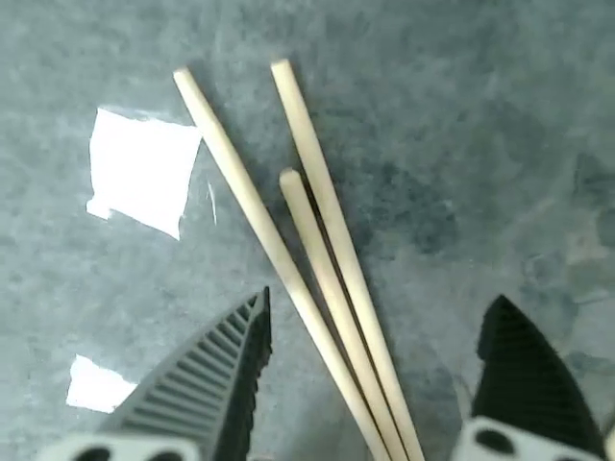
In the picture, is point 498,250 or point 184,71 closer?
point 184,71

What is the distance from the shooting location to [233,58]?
0.341 ft

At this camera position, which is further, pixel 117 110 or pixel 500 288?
pixel 500 288

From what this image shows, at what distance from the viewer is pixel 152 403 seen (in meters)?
0.09

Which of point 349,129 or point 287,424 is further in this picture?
point 287,424

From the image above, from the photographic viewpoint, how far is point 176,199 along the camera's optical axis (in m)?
0.12

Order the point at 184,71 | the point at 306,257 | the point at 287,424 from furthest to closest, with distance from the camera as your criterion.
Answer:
the point at 287,424 → the point at 306,257 → the point at 184,71

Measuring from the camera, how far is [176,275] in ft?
0.42

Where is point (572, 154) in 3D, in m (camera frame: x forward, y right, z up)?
(0.118, 0.072, 0.021)

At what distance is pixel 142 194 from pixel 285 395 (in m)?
0.09

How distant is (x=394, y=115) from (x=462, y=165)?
0.080ft

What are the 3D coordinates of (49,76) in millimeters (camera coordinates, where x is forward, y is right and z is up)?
(104, -61, 37)

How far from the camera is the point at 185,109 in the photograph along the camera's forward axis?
10.9 centimetres

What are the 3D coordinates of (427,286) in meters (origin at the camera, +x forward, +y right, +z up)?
(0.136, 0.038, -0.017)

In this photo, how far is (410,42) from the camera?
0.10 m

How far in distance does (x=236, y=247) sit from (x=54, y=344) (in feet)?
0.23

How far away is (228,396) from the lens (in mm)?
86

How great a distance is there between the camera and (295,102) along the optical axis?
0.349ft

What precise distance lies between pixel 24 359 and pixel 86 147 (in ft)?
0.26

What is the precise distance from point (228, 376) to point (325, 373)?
6.5 centimetres

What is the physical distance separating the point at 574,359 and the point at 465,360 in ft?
0.13

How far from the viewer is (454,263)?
13.3 cm

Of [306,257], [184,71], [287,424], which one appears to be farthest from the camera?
[287,424]
